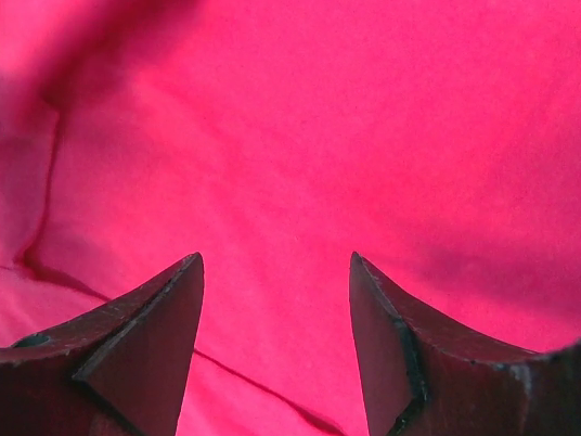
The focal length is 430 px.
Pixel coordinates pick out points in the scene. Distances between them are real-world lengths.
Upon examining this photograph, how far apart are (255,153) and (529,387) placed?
18.0 cm

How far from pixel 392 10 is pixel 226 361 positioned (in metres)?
0.20

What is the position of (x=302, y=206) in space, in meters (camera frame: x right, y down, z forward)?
(0.006, -0.006, 0.208)

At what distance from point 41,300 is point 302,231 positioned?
0.639 feet

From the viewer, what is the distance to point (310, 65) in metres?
0.19

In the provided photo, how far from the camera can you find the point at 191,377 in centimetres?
25.4

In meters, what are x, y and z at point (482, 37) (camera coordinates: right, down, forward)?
(0.075, -0.071, 0.165)

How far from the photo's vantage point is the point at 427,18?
6.70 inches

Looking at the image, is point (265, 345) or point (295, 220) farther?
point (265, 345)

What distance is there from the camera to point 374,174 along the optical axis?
0.630ft

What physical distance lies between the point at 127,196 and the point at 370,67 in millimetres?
151

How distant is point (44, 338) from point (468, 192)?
6.36 inches

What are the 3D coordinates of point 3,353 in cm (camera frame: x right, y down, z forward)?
(-4.4, 2.1, 6.5)

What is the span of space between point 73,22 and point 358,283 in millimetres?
213

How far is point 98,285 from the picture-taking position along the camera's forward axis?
0.873ft

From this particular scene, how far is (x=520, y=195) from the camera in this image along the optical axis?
17.3 centimetres

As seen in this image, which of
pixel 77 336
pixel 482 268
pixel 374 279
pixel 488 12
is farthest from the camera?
pixel 482 268

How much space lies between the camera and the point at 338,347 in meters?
0.22

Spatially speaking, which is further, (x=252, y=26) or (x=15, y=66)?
(x=15, y=66)

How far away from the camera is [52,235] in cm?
27.0

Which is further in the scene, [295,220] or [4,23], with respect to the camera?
[4,23]

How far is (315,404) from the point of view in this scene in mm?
230

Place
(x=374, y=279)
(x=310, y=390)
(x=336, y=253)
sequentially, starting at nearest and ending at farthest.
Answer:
(x=374, y=279)
(x=336, y=253)
(x=310, y=390)
